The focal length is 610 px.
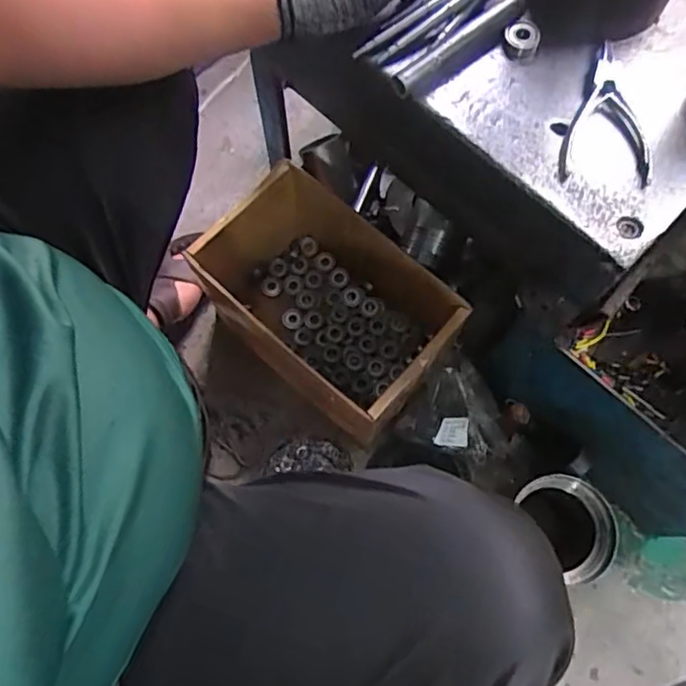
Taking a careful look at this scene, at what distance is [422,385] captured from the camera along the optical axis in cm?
86.2

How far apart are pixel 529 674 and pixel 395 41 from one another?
493 mm

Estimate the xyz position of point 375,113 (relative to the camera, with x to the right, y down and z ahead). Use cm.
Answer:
(3.1, -21.9, 58.1)

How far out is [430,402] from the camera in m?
0.837

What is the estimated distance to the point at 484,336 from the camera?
0.774m

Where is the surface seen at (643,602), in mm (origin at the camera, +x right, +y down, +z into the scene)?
(409, 352, 826)

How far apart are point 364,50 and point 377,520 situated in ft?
1.311

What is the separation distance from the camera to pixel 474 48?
0.532 metres

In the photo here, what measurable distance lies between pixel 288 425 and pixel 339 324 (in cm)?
16.6

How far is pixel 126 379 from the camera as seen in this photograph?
1.322 feet

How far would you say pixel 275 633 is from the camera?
1.221 feet

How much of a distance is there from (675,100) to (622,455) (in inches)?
15.24

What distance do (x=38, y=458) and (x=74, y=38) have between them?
305mm

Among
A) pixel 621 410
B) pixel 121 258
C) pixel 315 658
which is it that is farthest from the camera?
pixel 621 410

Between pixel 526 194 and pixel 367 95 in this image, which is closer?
pixel 526 194

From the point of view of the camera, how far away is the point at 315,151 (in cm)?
91.6

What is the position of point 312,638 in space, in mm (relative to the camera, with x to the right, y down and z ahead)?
(-19, 177, 366)

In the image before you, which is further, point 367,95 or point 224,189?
point 224,189

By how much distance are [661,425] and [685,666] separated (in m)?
0.391

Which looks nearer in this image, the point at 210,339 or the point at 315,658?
the point at 315,658

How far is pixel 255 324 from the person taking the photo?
2.397 feet

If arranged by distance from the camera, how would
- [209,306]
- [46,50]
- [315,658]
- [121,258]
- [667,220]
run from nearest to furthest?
[315,658], [46,50], [667,220], [121,258], [209,306]

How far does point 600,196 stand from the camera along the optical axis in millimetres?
496
